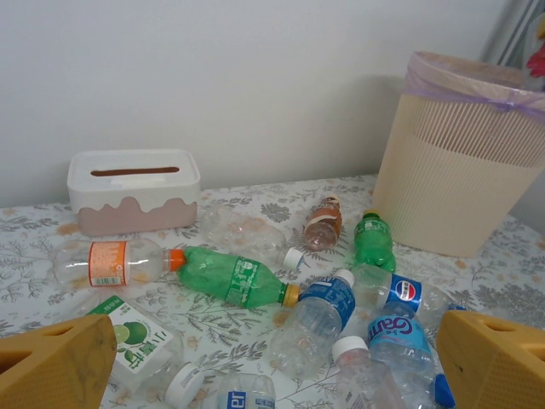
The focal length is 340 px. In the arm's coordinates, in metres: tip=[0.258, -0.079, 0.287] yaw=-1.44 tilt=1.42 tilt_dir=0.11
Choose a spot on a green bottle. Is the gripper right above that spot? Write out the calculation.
Green bottle: at (239, 280)
Spot straight below the gripper: below the image
Gap right in the image ≈ -0.009 m
Gap up in the image ≈ 0.238 m
Image right, in the arm's axes = (cos(yaw), sin(yaw)) = (cos(-1.44), sin(-1.44)) = (0.130, -0.991)
Image up, in the arm's axes = (-sin(yaw), cos(yaw)) = (0.991, 0.130)
Move = gap right × image right + gap up × image up = -0.009 × (0.130, -0.991) + 0.238 × (0.991, 0.130) = (0.235, 0.040) m
Target = tip + move = (0.258, -0.079) + (0.235, 0.040) = (0.493, -0.039) m
Distance to move = √(0.235² + 0.040²) = 0.238 m
Lined up (within 0.02 m)? 0.238 ≥ 0.02, so no
